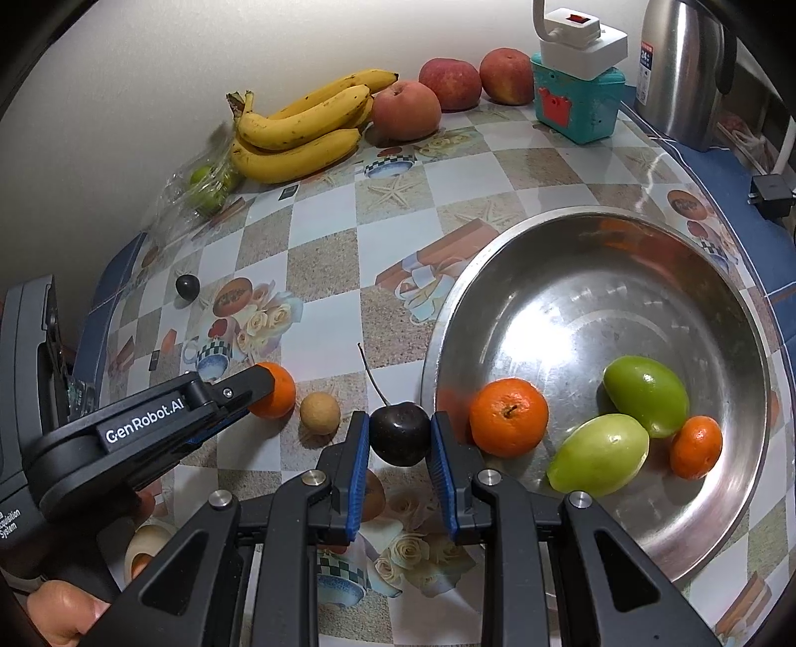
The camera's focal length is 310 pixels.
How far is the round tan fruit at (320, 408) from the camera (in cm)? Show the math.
Actual size ≈ 2.6 cm
Edges: (320, 391), (320, 435)
Size in the image = 435 − 391 = 44 px
Depth = focal length × actual size / size in the image = 310 × 2.6 / 44 = 18.3 cm
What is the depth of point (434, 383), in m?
0.144
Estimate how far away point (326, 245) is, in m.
0.241
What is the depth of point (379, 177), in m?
0.256
